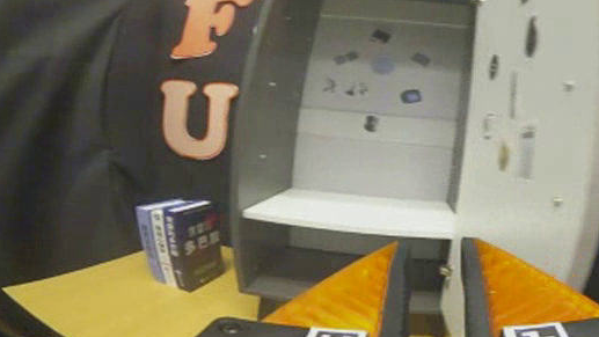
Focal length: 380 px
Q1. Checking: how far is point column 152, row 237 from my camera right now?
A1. 87.6 centimetres

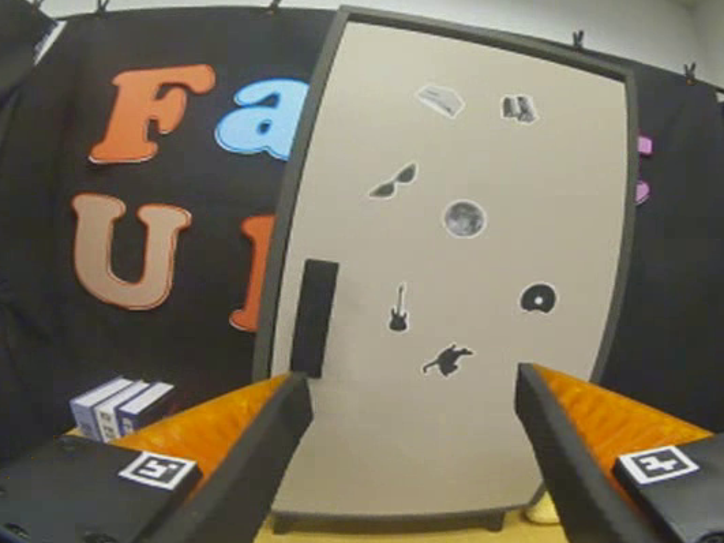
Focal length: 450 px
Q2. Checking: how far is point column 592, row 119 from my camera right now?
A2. 47.4 centimetres

